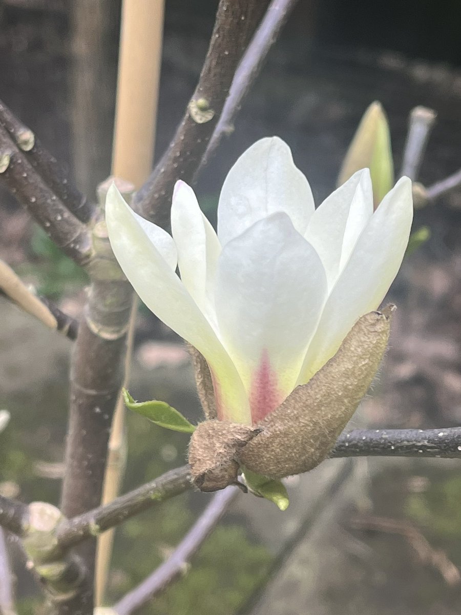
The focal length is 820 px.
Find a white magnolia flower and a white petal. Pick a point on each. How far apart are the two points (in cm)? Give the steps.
White magnolia flower: pixel (264, 272), depth: about 18.1 cm
White petal: pixel (170, 299), depth: about 19.1 cm
Gap across the image: about 2.2 cm
Depth gap = 19.1 - 18.1 = 1.0 cm
Total distance = sqrt(gap across the image^2 + depth gap^2) = sqrt(2.2^2 + 1.0^2) = 2.4 cm
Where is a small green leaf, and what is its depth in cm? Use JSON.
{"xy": [159, 414], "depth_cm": 19.2}
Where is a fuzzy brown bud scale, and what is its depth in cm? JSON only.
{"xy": [295, 416], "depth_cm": 18.8}
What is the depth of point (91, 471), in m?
0.284
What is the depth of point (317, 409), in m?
0.186
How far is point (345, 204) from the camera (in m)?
0.206
